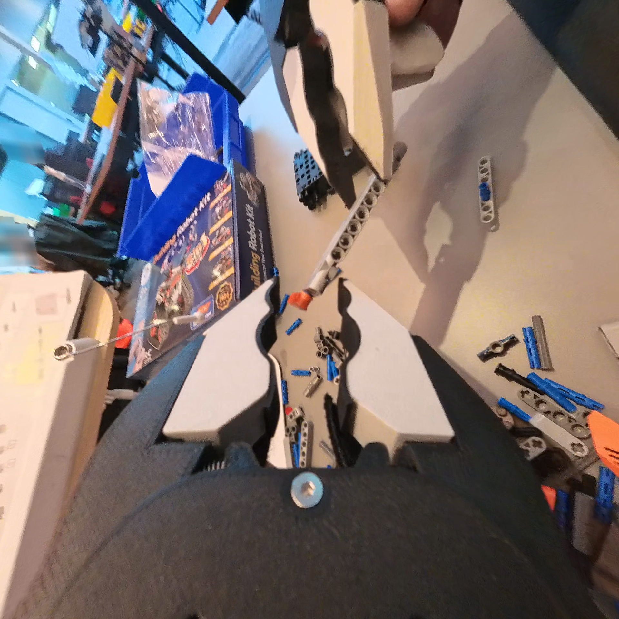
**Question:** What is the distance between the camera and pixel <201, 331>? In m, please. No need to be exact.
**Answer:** 0.31 meters.

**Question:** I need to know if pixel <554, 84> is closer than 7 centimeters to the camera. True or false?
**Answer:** False.

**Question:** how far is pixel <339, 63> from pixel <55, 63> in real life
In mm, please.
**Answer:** 6887 millimeters.

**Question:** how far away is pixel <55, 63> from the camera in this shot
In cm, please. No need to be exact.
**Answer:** 415 centimeters.

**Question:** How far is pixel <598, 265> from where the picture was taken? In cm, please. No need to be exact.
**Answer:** 14 centimeters.

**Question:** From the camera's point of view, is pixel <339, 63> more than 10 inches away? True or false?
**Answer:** False.

